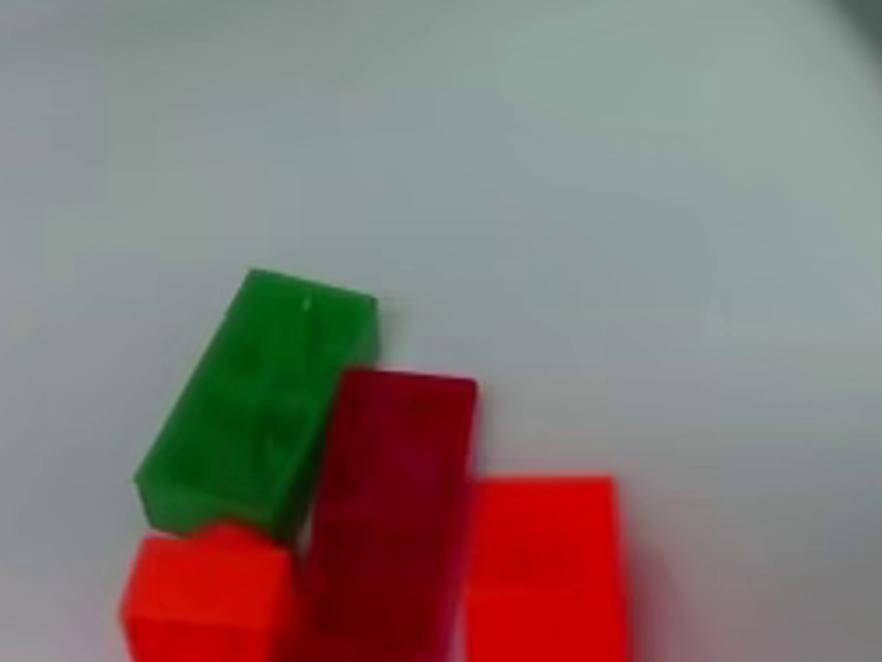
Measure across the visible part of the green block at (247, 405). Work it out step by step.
Real span ≈ 1.7 cm
Edges: (189, 378), (319, 439)
Span in pixels = √((319 - 189)² + (439 - 378)²) = 144 px
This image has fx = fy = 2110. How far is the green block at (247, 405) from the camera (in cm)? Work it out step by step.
Depth = focal length · real span / span in pixels = 2110 · 1.7 / 144 = 24.9 cm
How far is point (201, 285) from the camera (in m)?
0.27
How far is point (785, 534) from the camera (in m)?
0.24
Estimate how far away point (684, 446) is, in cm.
24.6
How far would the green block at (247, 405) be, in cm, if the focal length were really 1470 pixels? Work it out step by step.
Depth = focal length · real span / span in pixels = 1470 · 1.7 / 144 = 17.4 cm
